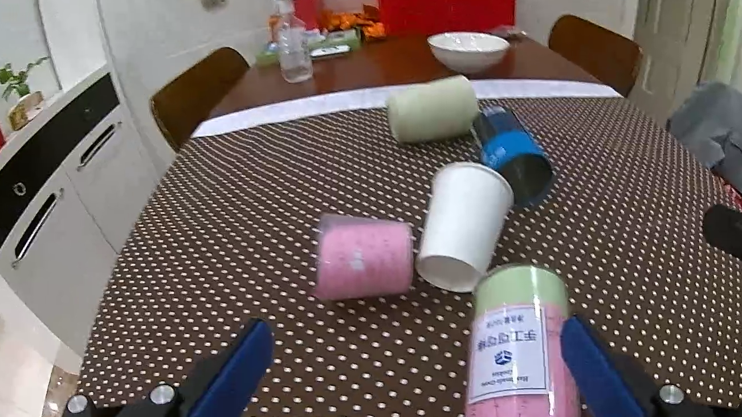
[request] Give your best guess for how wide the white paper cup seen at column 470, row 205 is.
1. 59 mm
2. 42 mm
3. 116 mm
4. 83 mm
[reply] 1
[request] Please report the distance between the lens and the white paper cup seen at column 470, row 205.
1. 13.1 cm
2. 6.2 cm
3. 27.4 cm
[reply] 3
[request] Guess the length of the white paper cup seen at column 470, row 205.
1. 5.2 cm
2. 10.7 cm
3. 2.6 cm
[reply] 2
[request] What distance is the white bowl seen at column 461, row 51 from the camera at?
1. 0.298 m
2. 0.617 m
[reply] 2
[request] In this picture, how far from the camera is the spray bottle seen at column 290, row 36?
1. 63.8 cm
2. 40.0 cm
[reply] 1
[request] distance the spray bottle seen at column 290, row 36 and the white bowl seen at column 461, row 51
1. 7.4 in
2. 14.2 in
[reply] 2
